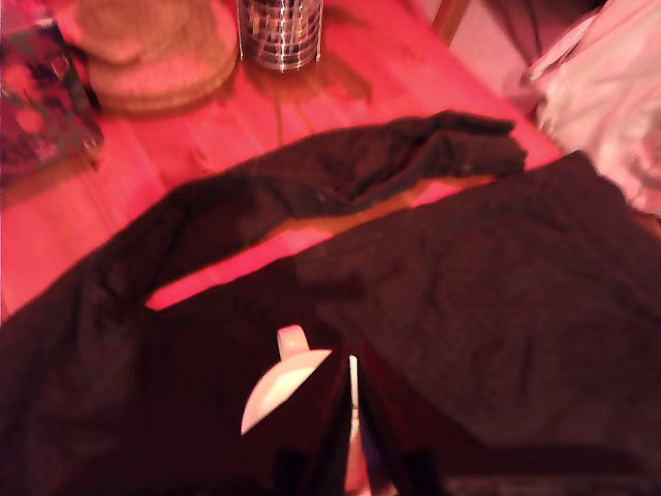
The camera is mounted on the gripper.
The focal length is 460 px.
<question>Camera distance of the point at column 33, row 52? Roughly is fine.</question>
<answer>Looking through the camera, the point at column 33, row 52 is about 33 cm away.</answer>
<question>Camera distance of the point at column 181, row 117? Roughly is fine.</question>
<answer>Looking through the camera, the point at column 181, row 117 is about 45 cm away.</answer>
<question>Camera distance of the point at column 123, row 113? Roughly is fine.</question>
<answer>Looking through the camera, the point at column 123, row 113 is about 44 cm away.</answer>
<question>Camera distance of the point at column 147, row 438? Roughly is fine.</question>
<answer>Looking through the camera, the point at column 147, row 438 is about 29 cm away.</answer>
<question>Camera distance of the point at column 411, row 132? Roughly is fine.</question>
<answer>Looking through the camera, the point at column 411, row 132 is about 43 cm away.</answer>
